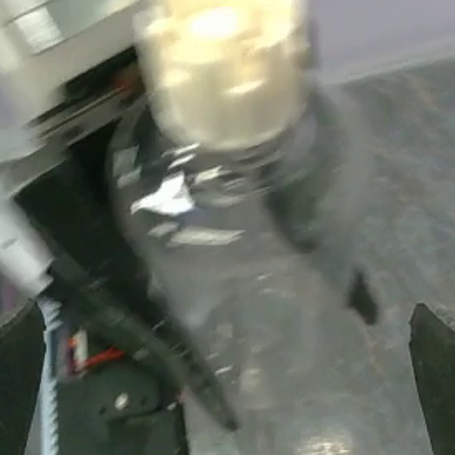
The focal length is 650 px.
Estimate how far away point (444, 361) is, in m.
0.126
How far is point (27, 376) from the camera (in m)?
0.137
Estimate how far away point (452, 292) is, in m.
0.615
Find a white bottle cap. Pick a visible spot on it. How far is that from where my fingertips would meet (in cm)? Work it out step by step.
Where the fingertips would meet: at (226, 323), depth ≈ 14.9 cm
White bottle cap: at (222, 42), depth ≈ 12.6 cm
Ahead = object depth - fingertip depth = 12.6 - 14.9 = -2.3 cm
Right of the fingertips ≈ -0.1 cm
Down from the fingertips ≈ -5.8 cm
Distance = sqrt(ahead^2 + right^2 + down^2) = sqrt((-2.3)^2 + (-0.1)^2 + (-5.8)^2) = 6.2 cm
